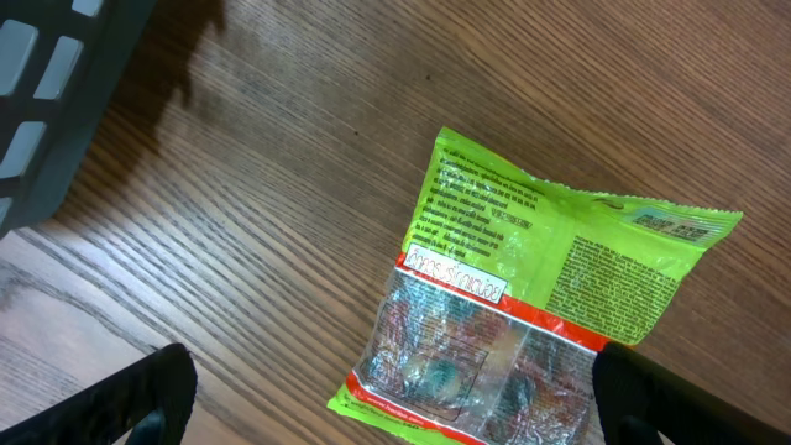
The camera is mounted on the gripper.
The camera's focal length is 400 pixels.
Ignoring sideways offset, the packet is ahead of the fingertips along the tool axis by 8.9 centimetres.
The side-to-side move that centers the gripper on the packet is 6.8 centimetres right.
